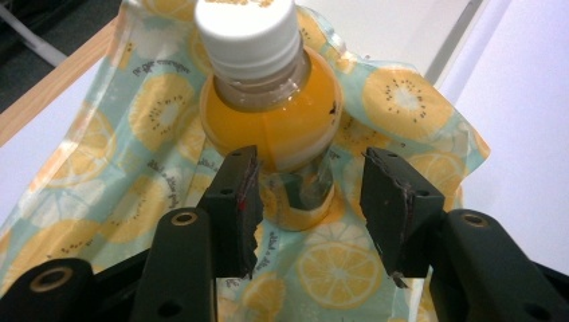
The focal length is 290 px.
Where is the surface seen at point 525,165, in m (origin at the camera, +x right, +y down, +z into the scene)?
(0.184, 0.003, 0.221)

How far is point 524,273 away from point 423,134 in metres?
0.118

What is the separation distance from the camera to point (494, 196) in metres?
0.215

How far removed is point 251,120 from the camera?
0.105 m

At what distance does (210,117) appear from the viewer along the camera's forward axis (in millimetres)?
112

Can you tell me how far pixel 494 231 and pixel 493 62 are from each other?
0.268 metres

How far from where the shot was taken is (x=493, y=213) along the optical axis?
0.210 metres

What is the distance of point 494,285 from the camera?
0.167 ft

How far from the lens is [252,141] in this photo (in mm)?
96

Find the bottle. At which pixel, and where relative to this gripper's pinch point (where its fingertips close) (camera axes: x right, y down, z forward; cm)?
[271,121], offset (-1.4, -1.6, -0.7)

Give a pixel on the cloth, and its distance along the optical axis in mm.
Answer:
[101, 167], 160 mm

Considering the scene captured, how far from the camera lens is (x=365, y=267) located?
169 mm

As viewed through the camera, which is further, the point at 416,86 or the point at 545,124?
the point at 545,124

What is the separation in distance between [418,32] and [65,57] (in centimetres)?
156.0

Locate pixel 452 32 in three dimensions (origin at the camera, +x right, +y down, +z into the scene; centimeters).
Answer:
(16.5, -12.6, 28.3)

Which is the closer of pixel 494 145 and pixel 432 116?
pixel 432 116

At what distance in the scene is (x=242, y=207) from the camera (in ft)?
0.251

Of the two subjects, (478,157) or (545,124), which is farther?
(545,124)

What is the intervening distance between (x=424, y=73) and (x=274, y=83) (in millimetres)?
223
